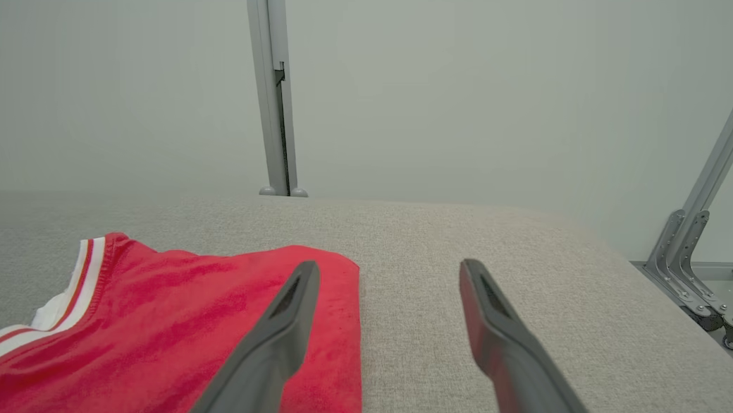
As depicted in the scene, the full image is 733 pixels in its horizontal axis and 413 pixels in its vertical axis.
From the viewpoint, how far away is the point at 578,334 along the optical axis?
0.255 m

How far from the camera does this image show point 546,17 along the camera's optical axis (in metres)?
0.673

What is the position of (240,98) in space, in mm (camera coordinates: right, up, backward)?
(-259, 220, -748)

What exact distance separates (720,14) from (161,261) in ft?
3.358

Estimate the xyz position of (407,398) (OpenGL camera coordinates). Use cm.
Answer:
(2.4, -11.7, -19.9)

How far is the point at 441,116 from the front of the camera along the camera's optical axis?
75.4 centimetres

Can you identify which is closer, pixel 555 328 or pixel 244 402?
pixel 244 402

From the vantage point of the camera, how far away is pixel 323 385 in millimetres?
177

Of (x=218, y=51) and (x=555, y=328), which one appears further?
(x=218, y=51)

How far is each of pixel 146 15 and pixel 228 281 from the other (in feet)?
2.232

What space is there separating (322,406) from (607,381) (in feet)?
0.637

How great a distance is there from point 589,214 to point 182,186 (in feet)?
3.238

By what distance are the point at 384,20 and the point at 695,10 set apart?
60.9 cm

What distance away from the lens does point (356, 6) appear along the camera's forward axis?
2.224ft

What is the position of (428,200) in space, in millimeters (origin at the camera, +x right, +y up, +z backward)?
(149, 12, -830)

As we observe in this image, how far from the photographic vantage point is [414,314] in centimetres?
26.3

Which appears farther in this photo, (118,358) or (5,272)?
(5,272)

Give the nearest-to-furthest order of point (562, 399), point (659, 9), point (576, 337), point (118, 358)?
point (562, 399) → point (118, 358) → point (576, 337) → point (659, 9)

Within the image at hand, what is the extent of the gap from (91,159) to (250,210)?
0.620 m

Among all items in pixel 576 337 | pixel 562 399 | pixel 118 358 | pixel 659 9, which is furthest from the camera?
pixel 659 9

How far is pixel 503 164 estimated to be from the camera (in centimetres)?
79.3

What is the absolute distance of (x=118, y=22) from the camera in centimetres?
69.1

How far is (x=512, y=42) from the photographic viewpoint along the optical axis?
69.2 centimetres
